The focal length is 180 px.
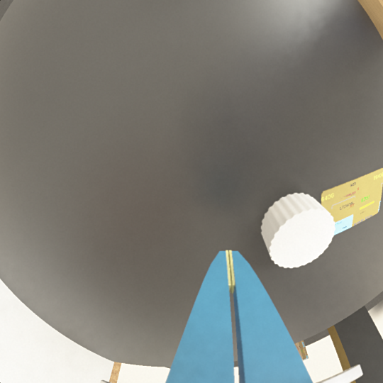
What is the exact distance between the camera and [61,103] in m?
0.105

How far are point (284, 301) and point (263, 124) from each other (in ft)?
0.695

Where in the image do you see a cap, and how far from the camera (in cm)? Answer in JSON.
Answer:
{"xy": [296, 230], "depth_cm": 10.0}

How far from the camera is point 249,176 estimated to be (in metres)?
0.115

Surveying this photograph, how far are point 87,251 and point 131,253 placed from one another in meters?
0.060

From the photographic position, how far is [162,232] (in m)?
0.141

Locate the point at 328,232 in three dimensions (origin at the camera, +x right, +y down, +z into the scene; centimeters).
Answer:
(9.9, 3.0, 9.9)

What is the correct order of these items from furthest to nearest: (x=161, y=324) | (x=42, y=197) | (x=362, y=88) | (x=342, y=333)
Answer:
1. (x=342, y=333)
2. (x=161, y=324)
3. (x=42, y=197)
4. (x=362, y=88)

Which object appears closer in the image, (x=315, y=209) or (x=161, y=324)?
(x=315, y=209)

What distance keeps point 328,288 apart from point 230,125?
0.803 ft

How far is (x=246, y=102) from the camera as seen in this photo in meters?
0.096

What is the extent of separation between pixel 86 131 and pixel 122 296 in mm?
199

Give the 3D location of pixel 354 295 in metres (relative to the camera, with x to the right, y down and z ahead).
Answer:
(0.286, 0.191, 0.176)

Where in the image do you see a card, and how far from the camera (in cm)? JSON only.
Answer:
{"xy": [354, 200], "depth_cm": 11.1}

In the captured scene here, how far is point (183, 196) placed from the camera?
4.97 inches

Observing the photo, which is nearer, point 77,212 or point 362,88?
point 362,88

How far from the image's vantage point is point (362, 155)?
3.76 inches

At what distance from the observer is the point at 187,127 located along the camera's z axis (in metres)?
0.107

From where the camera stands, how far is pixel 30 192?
0.145 metres
